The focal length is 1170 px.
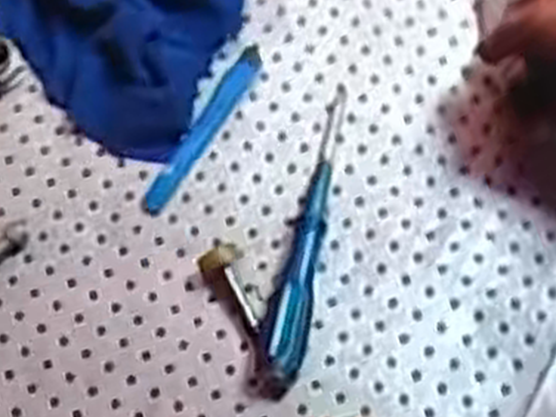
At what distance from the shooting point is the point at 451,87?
2.544 feet

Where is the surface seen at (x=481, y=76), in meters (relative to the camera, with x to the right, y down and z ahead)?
(0.135, -0.088, 0.777)

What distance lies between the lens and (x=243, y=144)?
75.3 centimetres

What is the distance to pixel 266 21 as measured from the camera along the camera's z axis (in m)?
0.794

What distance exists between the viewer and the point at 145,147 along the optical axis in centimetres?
74.5

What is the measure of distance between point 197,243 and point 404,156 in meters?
0.145

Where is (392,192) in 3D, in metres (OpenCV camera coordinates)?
(0.072, -0.010, 0.741)

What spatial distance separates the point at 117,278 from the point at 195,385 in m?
0.084

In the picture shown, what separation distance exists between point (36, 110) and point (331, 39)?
20.5 cm

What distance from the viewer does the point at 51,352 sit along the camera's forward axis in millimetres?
695

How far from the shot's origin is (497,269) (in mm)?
716

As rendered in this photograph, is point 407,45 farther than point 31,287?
Yes

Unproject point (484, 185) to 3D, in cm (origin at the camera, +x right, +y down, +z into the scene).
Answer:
(13.1, -1.5, 74.4)

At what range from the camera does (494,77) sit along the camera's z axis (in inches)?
30.55

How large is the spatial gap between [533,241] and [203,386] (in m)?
0.220

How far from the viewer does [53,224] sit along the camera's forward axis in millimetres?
727

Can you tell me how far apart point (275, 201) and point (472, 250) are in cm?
12.5

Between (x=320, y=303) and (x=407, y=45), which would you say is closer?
(x=320, y=303)

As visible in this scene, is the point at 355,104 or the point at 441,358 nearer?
the point at 441,358

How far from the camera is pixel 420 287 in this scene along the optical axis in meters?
0.711

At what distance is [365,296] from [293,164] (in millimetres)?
99
